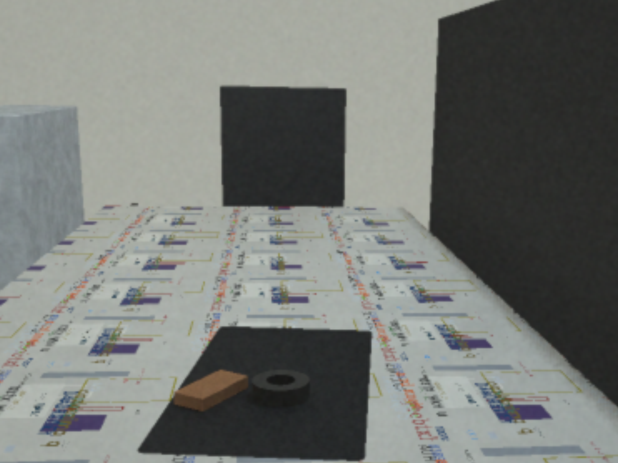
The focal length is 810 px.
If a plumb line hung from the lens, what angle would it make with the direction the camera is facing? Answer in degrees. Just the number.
80
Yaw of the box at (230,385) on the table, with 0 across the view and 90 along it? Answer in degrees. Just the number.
58
